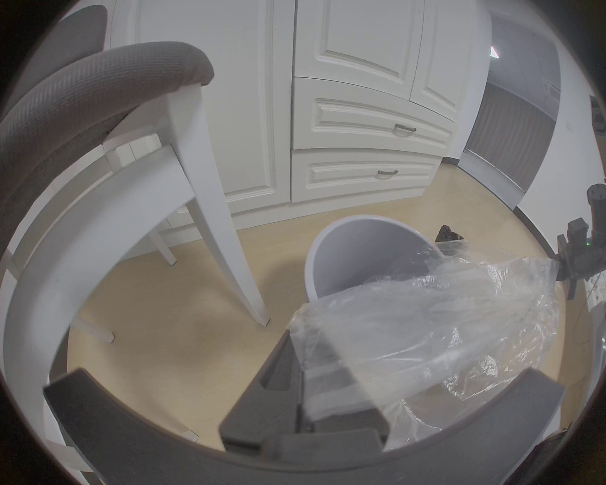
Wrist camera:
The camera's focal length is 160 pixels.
Say how far the surface at (178, 314) is from the surface at (422, 132). Answer: 1.009 meters
what is distance of the surface at (255, 353) to the camera Answer: 0.313 meters
Give the 3D distance separating the surface at (280, 326) and the surface at (255, 353). Answer: 0.084 meters
